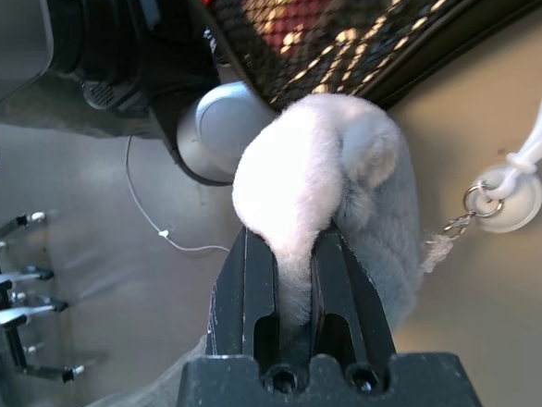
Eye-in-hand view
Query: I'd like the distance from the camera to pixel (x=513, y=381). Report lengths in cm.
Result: 12.1
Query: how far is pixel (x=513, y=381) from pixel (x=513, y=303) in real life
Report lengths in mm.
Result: 26
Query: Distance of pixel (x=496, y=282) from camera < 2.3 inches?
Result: no
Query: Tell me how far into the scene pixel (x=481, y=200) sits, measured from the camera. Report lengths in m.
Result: 0.118
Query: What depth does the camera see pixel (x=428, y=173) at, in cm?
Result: 12.6
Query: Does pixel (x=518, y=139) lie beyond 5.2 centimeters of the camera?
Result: yes
